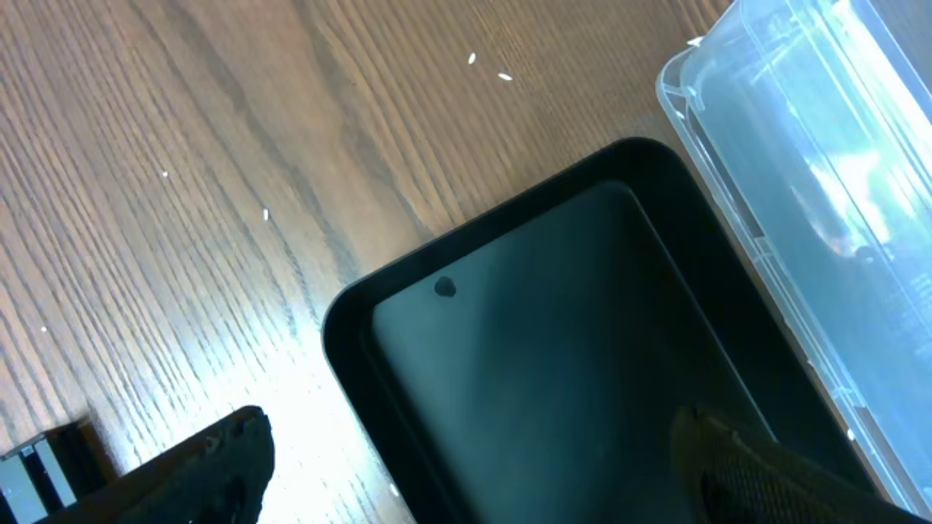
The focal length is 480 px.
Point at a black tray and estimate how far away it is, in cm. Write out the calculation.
Pixel: (522, 347)
Edge pixels: (405, 498), (763, 305)
Size in pixels = √((763 - 405)² + (498 - 305)²) = 407 px
Actual size ≈ 19.7 cm
Depth = focal length × actual size / size in pixels = 480 × 19.7 / 407 = 23.2 cm
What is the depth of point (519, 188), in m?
0.263
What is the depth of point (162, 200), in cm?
25.1
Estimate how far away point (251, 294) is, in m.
0.249
